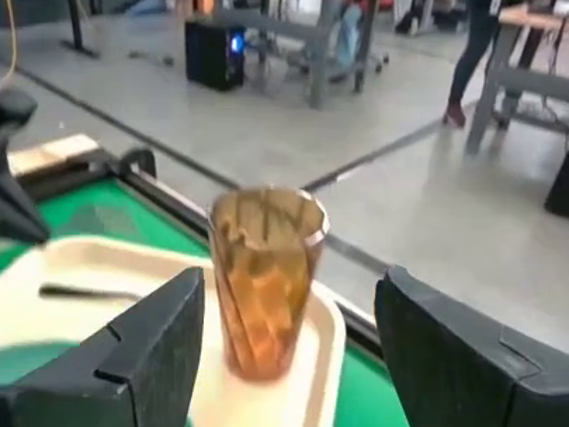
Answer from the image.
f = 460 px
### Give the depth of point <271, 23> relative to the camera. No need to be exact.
~3.24 metres

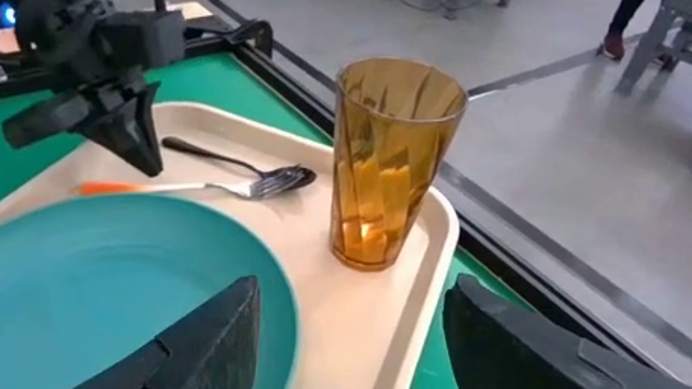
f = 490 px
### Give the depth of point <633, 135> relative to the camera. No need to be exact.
~2.44 metres

